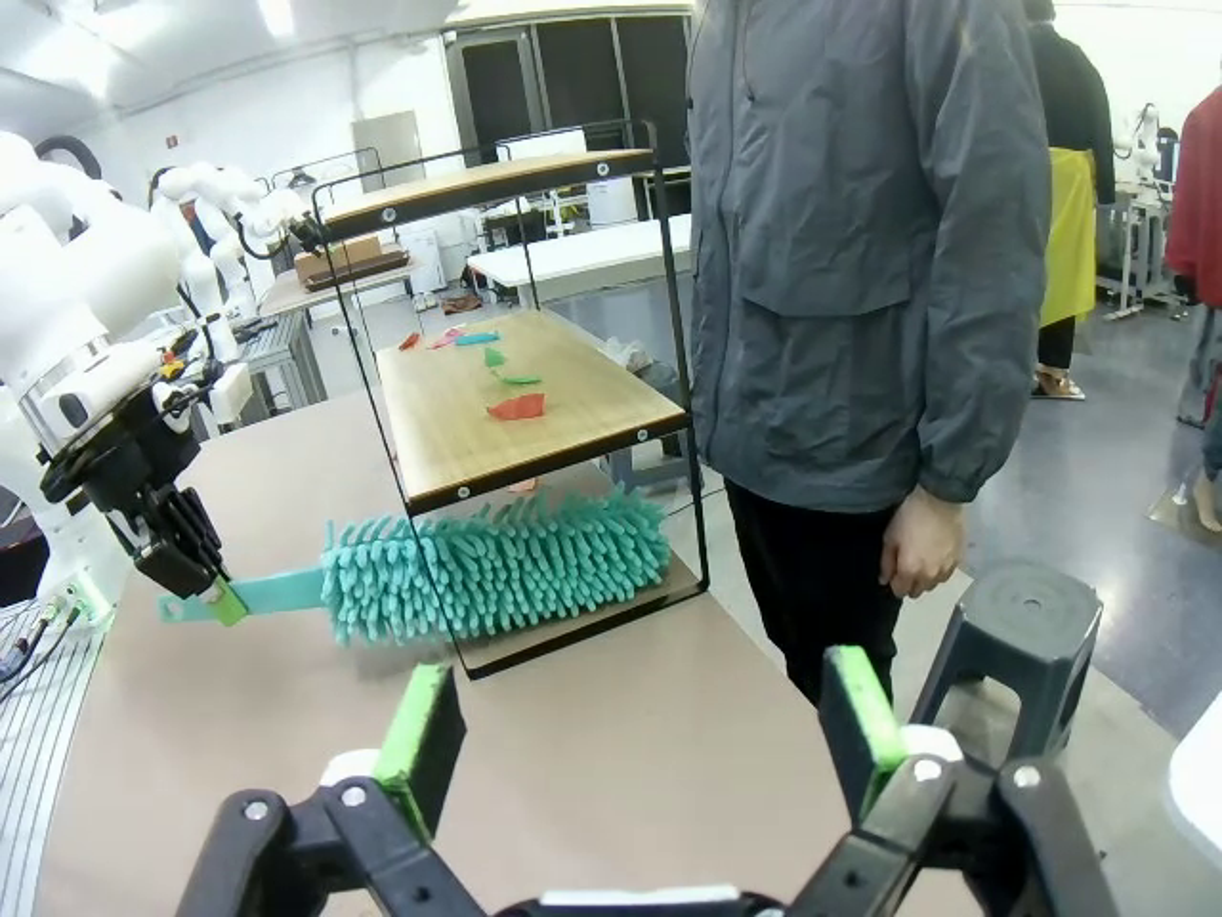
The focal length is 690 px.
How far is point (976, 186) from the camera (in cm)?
43.3
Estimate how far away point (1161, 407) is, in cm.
221.7
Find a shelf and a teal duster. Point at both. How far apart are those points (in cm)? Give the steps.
Shelf: at (476, 447), depth ≈ 48.1 cm
Teal duster: at (495, 566), depth ≈ 52.4 cm
Gap in the image plane ≈ 9.0 cm
Depth gap = 52.4 - 48.1 = 4.3 cm
Straight-line distance = √(gap in the image plane² + depth gap²) = √(9.0² + 4.3²) = 10.0 cm
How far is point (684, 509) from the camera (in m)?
2.290
